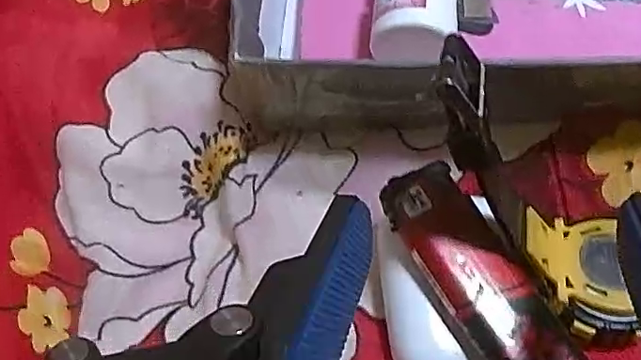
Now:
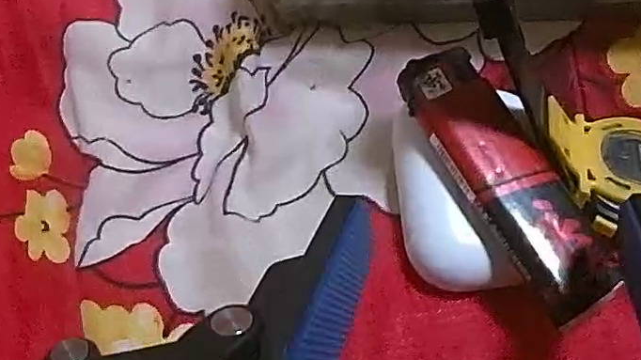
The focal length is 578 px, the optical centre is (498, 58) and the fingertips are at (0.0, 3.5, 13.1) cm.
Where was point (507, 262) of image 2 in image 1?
out of view
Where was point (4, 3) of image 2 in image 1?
out of view
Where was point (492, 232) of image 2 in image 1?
[472, 344]
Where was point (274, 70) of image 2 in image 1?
[261, 177]
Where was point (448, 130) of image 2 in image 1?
[430, 246]
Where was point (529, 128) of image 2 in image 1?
[508, 243]
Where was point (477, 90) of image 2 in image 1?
[457, 206]
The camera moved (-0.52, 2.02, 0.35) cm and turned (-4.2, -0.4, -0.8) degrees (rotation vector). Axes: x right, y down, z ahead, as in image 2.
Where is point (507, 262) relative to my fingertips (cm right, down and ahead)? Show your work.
In image 1: out of view, so can't triangulate
Depth ~ 13.7 cm
Right of the camera ~ 0.2 cm
Down from the camera ~ 5.1 cm
From the fingertips = (right, down, depth) - fingertips = (0.2, 5.1, 13.7) - (0.0, 3.5, 13.1) = (0.2, 1.6, 0.6) cm
If I closed now, would that point be between the fingertips? maybe
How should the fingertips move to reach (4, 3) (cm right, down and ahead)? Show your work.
In image 1: out of view, so can't triangulate
Depth ~ 14.6 cm
Right of the camera ~ -17.3 cm
Down from the camera ~ -1.9 cm
From the fingertips = (right, down, depth) - fingertips = (-17.3, -1.9, 14.6) - (0.0, 3.5, 13.1) = (-17.3, -5.4, 1.5) cm
If I closed now, would that point be between the fingertips? no
